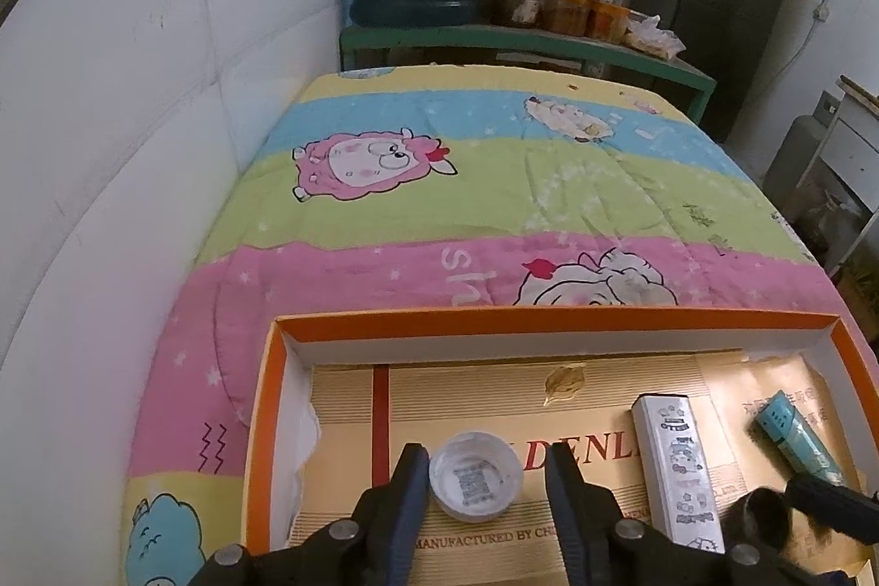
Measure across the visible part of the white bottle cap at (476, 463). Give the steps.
Real span: about 3.0 cm
Opposite edges: (476, 431), (476, 522)
Span in pixels = 522 - 431 = 91 px
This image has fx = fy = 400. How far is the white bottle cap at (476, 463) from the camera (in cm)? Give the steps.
Distance = focal length * real span / span in pixels = 400 * 3.0 / 91 = 13.2 cm
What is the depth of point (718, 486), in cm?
13.9
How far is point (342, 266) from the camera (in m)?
0.189
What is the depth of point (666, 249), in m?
0.227
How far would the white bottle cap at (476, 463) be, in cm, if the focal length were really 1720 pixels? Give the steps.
Distance = focal length * real span / span in pixels = 1720 * 3.0 / 91 = 56.7 cm
